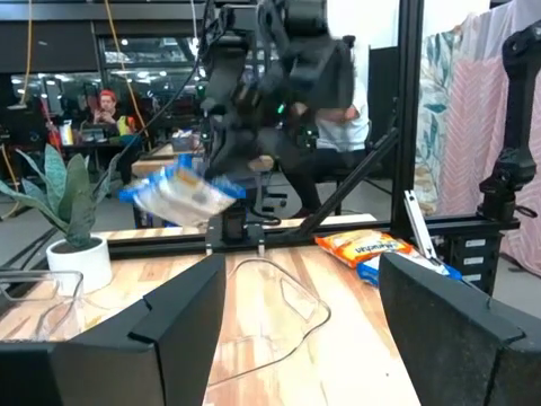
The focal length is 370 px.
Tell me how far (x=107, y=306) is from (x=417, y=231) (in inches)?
23.45

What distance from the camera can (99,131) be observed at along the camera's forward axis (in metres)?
3.671

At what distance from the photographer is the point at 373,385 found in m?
0.398

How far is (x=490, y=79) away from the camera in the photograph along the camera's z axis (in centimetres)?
297.6

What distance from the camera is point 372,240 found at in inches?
28.23

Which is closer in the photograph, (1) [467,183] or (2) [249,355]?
(2) [249,355]

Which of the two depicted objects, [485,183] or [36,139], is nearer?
[485,183]

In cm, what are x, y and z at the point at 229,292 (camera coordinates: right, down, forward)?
(-6.9, 15.0, 60.9)

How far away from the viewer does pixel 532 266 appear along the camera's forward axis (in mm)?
2686

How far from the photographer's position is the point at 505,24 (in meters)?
2.802

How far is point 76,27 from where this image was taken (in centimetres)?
377.6

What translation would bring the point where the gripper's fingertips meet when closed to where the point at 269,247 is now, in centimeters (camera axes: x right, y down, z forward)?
(-1.0, 7.6, 67.6)

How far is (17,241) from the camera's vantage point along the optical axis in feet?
9.959

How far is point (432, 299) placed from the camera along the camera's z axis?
7.7 cm

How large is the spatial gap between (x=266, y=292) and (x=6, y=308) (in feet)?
1.370

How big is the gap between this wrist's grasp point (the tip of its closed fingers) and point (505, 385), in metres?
0.060

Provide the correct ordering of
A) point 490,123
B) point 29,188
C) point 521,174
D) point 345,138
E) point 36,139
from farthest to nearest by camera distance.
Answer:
point 36,139 > point 490,123 > point 345,138 > point 521,174 > point 29,188

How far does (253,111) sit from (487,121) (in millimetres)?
3168

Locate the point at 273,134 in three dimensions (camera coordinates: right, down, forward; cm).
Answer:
(0.3, -8.6, 46.3)

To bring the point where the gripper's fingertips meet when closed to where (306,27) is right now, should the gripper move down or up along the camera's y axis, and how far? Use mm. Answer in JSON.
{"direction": "up", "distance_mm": 237}

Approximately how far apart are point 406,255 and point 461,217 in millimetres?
310

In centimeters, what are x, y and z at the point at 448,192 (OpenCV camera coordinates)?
(168.0, -10.1, 345.7)

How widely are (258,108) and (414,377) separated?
41.3 centimetres

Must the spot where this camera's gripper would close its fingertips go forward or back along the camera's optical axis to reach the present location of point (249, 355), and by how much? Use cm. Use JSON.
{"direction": "forward", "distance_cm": 34.2}

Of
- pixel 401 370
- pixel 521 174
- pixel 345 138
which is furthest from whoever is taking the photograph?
pixel 345 138

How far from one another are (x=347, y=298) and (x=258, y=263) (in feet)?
0.668

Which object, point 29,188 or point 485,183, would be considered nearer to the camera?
point 29,188
